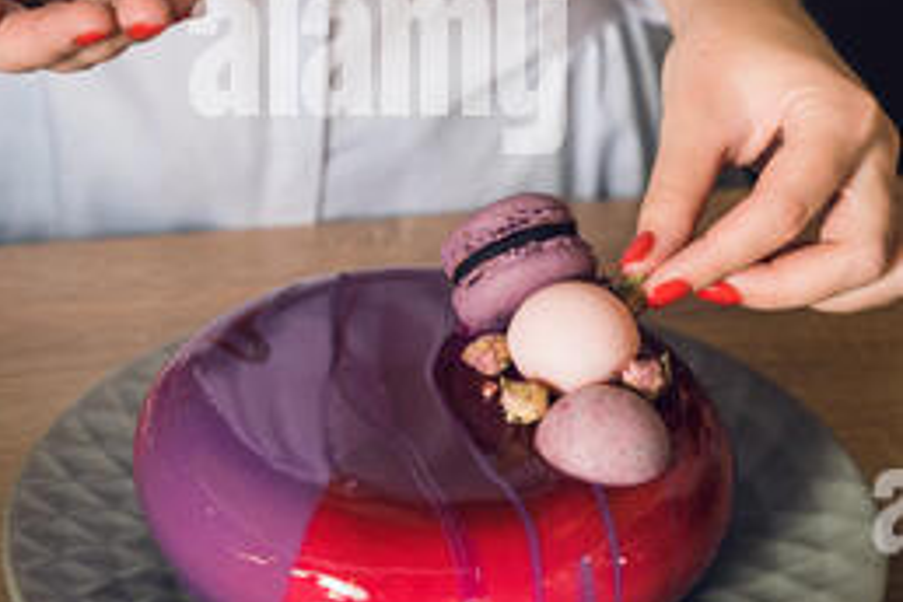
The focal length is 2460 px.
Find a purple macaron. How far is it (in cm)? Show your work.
Location: (512, 257)
Edge pixels: (453, 295), (572, 218)
Apparent size = sqrt((572 - 453)^2 + (295 - 218)^2) = 142 px
Real size ≈ 4.5 cm
Distance from the camera = focal length * real size / apparent size = 2460 * 4.5 / 142 = 78.0 cm
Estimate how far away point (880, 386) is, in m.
0.861
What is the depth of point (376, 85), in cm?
104.9
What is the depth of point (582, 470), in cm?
71.3
